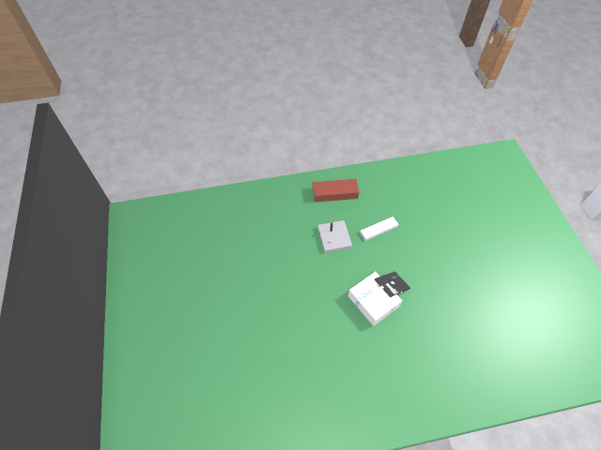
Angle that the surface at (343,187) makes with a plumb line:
89 deg
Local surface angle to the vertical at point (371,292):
90 deg
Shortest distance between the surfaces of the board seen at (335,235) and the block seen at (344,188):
6.6 cm
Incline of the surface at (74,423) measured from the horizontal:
90 deg
